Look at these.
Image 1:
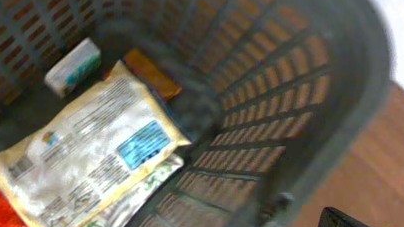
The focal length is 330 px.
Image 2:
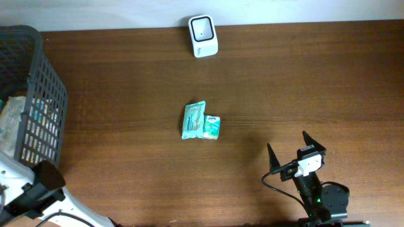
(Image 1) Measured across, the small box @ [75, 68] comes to 0.038 m.
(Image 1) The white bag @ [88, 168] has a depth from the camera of 0.375 m.
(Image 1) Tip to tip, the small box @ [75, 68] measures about 0.077 m.
